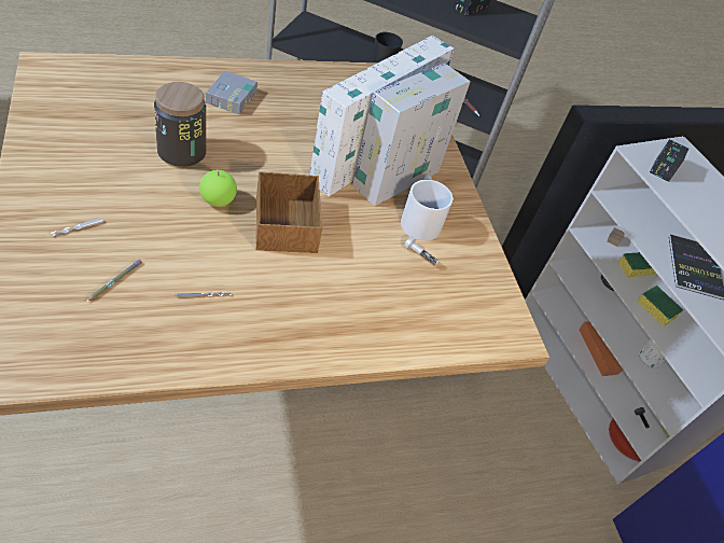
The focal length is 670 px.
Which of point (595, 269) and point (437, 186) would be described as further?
point (595, 269)

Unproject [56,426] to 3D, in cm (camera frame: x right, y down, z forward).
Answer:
(-81.1, 41.0, 177.7)

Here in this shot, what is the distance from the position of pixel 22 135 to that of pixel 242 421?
3.311 ft

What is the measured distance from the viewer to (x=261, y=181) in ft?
3.705

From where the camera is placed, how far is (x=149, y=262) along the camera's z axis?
1031mm

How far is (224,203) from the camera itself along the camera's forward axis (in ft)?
3.637

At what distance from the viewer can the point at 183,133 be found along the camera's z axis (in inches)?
43.87

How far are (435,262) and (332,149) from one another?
0.835 ft

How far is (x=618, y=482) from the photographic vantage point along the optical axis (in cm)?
195.5

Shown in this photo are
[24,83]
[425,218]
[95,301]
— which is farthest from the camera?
[24,83]

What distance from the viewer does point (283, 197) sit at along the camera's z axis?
1163 mm

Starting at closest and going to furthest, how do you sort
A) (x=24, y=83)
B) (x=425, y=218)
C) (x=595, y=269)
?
1. (x=425, y=218)
2. (x=24, y=83)
3. (x=595, y=269)

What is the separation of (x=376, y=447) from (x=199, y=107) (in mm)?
1150

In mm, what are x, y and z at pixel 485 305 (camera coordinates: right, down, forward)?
(200, 55, 1095)

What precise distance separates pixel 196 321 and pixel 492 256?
514mm

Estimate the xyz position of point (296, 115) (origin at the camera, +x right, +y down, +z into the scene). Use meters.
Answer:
(-0.128, -0.306, 1.323)

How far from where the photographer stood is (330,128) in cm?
109.7

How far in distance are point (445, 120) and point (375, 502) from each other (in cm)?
108.9

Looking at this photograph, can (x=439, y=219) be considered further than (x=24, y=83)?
No

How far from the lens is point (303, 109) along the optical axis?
1340 mm

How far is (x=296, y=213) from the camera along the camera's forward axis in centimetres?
114.8

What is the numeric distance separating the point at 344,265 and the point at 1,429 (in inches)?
47.10
